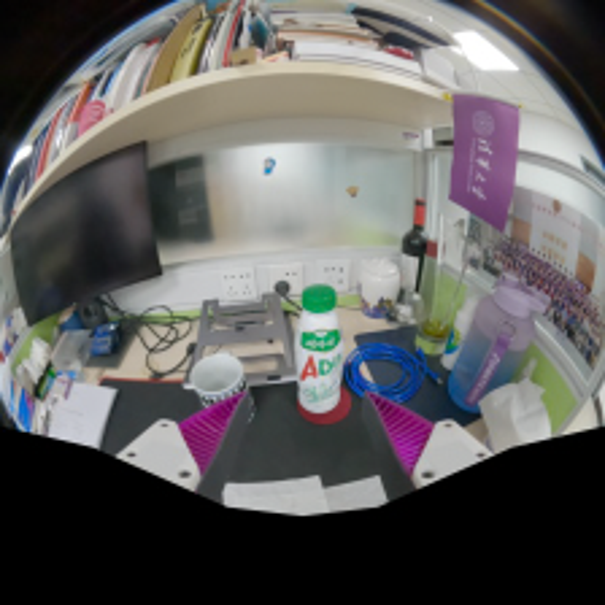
Question: i wonder if the white plastic bottle seen at (320, 363) is wider than 10cm
(yes/no)
Answer: No.

